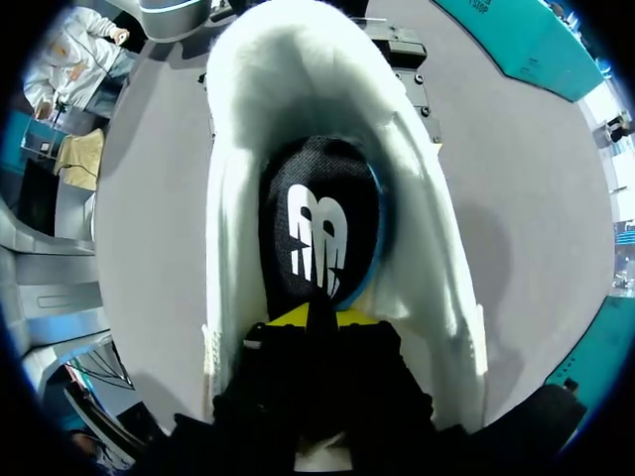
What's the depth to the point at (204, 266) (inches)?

5.9 inches

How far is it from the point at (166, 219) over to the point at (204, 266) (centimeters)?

6.4 centimeters

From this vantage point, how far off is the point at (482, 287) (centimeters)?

12.4 centimeters

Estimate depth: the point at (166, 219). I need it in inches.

6.2 inches

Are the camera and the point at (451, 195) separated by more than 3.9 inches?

Yes

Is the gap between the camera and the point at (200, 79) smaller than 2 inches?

No

